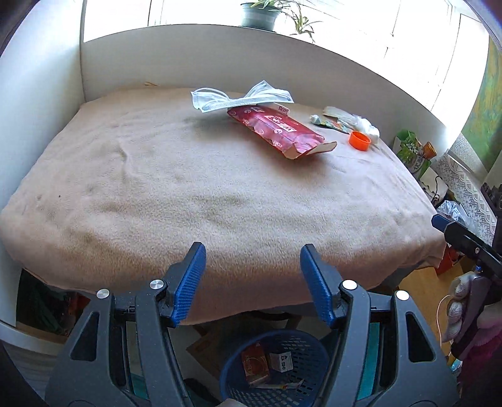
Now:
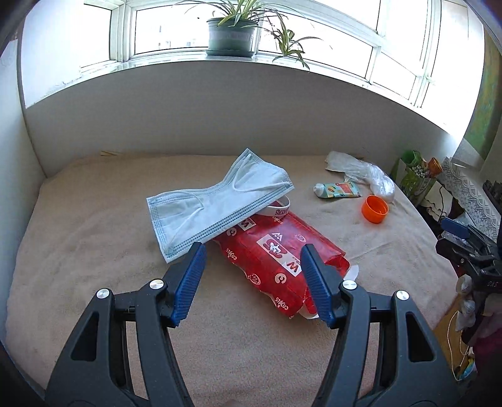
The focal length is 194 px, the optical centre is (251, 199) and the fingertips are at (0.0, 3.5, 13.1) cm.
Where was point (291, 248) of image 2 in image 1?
[287, 124]
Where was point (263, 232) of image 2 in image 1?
[268, 114]
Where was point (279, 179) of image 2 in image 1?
[283, 93]
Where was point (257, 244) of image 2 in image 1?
[263, 116]
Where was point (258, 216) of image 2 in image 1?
[266, 108]
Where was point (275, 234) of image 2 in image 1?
[277, 117]
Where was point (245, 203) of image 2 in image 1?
[258, 97]
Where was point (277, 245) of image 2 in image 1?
[278, 120]
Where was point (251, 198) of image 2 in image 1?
[262, 96]
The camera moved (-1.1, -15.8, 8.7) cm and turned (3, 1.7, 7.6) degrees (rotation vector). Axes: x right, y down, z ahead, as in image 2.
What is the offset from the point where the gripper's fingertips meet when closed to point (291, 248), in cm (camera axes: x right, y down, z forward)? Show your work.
Same point in image 1: (287, 124)
Lens distortion: too large to triangulate
Depth ≈ 19.6 cm
Right of the camera ≈ 4.1 cm
Down from the camera ≈ 5.2 cm
From the fingertips = (right, down, depth) - fingertips = (4.1, 5.2, 19.6) - (0.0, 3.5, 13.1) = (4.1, 1.7, 6.5) cm
Between the fingers? no
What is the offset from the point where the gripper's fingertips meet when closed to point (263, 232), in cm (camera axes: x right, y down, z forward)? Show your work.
Same point in image 1: (268, 114)
Lens distortion: too large to triangulate
Depth ≈ 20.8 cm
Right of the camera = (x - centre x) · depth / focal length = (263 - 251) · 20.8 / 194 = 1.3 cm
Down from the camera = (y - centre y) · depth / focal length = (232 - 199) · 20.8 / 194 = 3.5 cm
From the fingertips = (right, down, depth) - fingertips = (1.3, 3.5, 20.8) - (0.0, 3.5, 13.1) = (1.3, 0.0, 7.7) cm
Between the fingers? no
